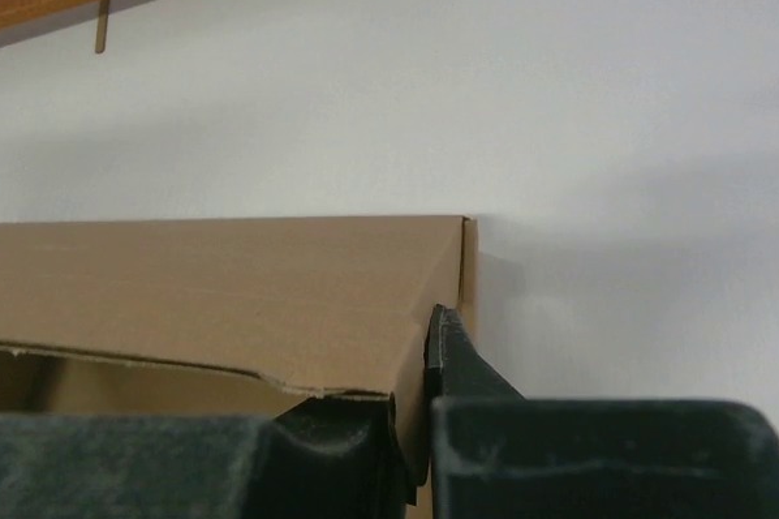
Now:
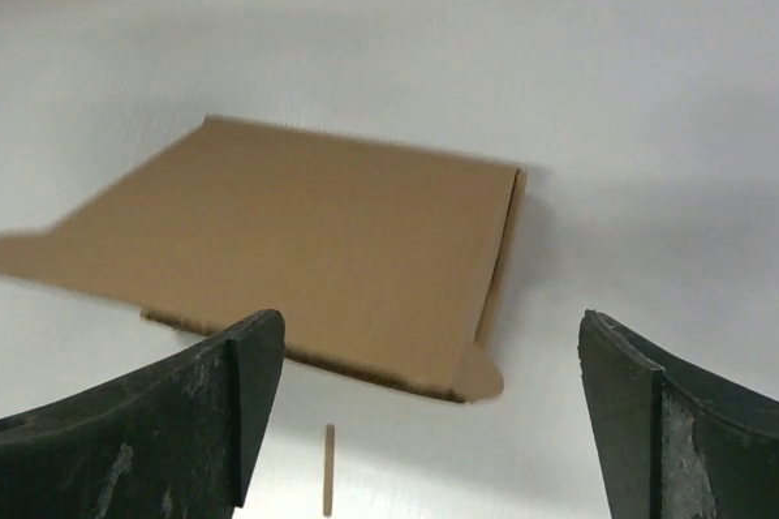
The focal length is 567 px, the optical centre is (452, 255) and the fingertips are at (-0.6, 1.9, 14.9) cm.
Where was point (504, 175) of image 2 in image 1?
[450, 221]
